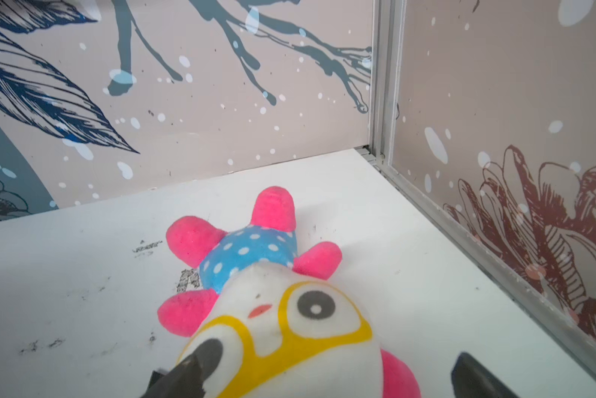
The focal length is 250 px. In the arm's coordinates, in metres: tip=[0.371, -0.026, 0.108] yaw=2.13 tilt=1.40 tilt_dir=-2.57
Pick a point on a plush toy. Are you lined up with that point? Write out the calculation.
Plush toy: pixel (303, 385)
Spot straight below the gripper: (327, 393)
Gap right in the picture ~ -0.010 m
Gap up in the picture ~ 0.001 m
Picture right, in the arm's axes = (cos(yaw), sin(yaw)) = (cos(2.13), sin(2.13)) = (-0.531, 0.848)
Picture up, in the arm's axes = (-sin(yaw), cos(yaw)) = (-0.848, -0.531)
Move = gap right * picture right + gap up * picture up = -0.010 * (-0.531, 0.848) + 0.001 * (-0.848, -0.531) = (0.004, -0.009) m
Goal = tip + move = (0.371, -0.026) + (0.004, -0.009) = (0.375, -0.035) m
Length of the move = sqrt(0.004**2 + (-0.009)**2) = 0.010 m
Lined up (within 0.02 m)? 0.010 < 0.02, so yes
